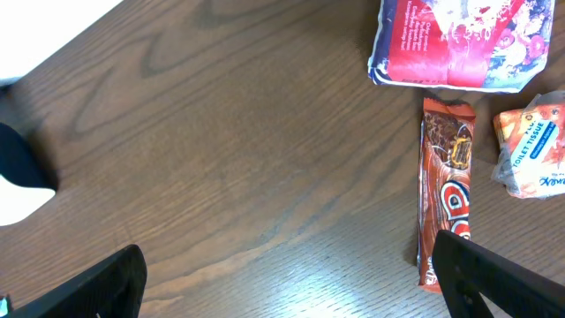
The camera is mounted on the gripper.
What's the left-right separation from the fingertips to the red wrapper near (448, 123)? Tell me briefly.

Something like 15.5 cm to the right.

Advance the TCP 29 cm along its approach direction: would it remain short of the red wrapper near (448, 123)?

no

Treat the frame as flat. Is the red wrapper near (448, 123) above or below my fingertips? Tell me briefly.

In the frame, the red wrapper near (448, 123) is above the fingertips.

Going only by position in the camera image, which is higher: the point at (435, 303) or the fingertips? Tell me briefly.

In the camera image, the fingertips appear higher than the point at (435, 303).

